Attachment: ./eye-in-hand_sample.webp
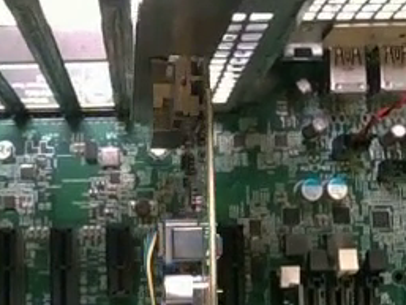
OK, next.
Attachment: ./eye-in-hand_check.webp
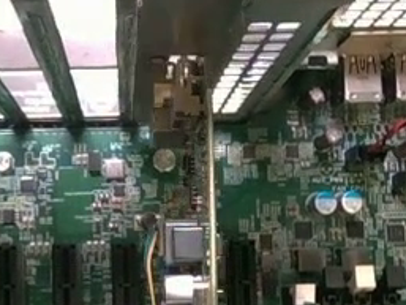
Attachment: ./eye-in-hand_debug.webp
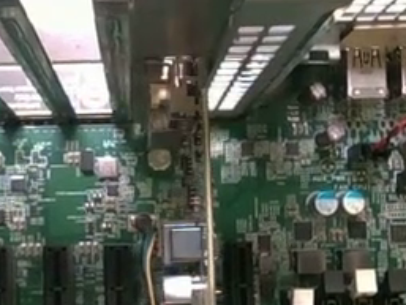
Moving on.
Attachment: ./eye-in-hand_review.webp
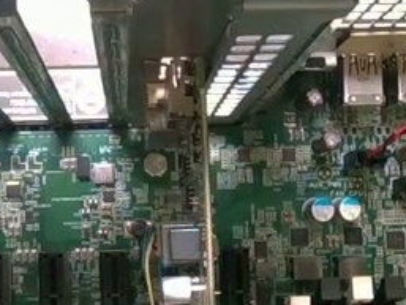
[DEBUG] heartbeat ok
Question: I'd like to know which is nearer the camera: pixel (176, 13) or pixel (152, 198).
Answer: pixel (176, 13)

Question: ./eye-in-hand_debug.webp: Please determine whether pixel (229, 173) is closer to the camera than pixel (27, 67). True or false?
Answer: False

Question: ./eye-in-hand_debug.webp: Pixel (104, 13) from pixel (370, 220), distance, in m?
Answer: 0.139

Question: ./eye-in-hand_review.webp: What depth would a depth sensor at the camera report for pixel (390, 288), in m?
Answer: 0.203

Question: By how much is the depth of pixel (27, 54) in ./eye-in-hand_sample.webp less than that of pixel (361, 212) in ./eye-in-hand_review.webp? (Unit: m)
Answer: 0.047

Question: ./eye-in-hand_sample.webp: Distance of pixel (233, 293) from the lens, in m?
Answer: 0.229

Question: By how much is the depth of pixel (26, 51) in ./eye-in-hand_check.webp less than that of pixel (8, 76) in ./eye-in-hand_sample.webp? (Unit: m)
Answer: 0.039

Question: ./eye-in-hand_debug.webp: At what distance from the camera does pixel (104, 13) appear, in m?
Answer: 0.119

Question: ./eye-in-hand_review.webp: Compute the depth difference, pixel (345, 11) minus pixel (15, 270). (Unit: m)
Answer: -0.088

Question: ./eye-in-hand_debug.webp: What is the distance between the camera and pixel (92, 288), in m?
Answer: 0.211

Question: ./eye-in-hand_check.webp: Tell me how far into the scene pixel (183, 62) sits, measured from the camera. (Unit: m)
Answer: 0.162

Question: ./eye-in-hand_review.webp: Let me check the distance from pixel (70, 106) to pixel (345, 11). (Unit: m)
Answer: 0.104

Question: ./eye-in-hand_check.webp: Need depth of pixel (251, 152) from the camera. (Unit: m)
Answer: 0.232

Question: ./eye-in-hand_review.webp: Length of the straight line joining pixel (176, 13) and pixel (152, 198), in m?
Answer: 0.106

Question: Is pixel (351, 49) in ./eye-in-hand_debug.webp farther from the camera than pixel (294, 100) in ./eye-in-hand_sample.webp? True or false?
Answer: False

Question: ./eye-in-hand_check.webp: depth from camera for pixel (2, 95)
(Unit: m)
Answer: 0.189

